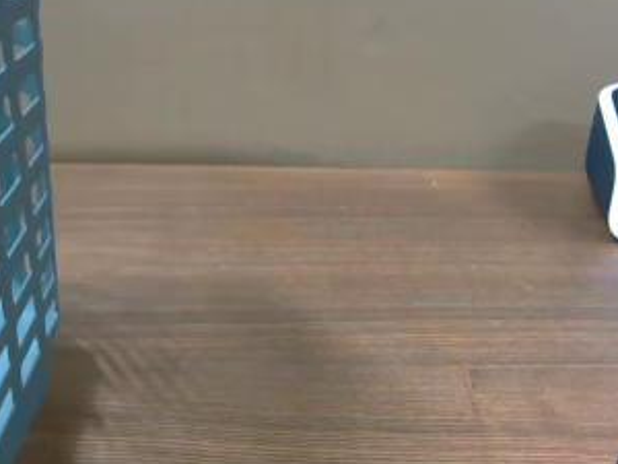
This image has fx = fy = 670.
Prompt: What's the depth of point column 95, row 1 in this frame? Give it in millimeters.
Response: 578 mm

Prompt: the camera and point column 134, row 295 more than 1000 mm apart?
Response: no

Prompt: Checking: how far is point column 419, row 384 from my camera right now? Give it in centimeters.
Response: 37.1 cm

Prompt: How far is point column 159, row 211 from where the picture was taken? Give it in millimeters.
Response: 547 mm

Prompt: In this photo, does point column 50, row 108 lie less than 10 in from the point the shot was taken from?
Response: no

